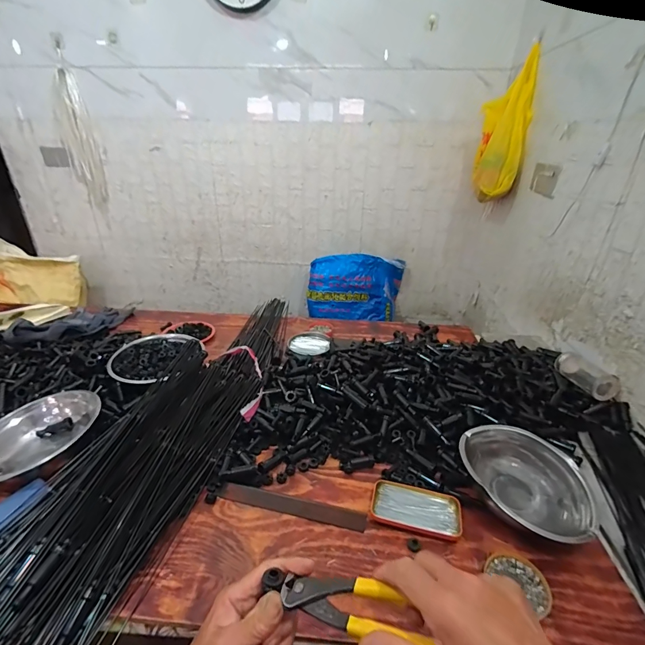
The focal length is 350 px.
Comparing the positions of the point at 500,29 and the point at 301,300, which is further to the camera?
the point at 301,300

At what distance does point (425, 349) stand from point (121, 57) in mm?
1913

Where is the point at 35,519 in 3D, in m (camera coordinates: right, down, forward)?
(-0.421, 0.289, 0.520)

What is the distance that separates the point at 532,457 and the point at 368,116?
1654 millimetres

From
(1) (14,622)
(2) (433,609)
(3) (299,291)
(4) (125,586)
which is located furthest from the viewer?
(3) (299,291)

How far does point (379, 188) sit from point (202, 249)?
1.056 meters

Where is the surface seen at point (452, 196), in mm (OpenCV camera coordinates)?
(669, -651, 1827)

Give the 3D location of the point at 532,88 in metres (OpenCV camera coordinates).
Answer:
(0.797, -0.891, 1.347)

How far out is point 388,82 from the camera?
1.665 meters

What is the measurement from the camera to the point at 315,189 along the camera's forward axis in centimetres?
186.8

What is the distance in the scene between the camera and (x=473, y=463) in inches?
26.38

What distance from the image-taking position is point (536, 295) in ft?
4.120

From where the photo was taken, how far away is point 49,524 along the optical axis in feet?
1.673

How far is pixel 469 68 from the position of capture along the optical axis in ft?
5.250

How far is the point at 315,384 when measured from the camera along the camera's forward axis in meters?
0.816

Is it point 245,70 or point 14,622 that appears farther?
point 245,70

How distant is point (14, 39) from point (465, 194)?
7.409 ft

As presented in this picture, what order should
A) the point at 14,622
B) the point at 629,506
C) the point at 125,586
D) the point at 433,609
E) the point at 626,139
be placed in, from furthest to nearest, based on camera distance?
the point at 626,139 → the point at 629,506 → the point at 125,586 → the point at 14,622 → the point at 433,609

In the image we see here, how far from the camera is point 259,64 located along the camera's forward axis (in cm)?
163.3

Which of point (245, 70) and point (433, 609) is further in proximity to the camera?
point (245, 70)

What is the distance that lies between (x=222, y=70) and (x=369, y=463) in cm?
182.0

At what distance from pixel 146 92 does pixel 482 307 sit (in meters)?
1.982

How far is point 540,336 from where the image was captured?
120.6cm
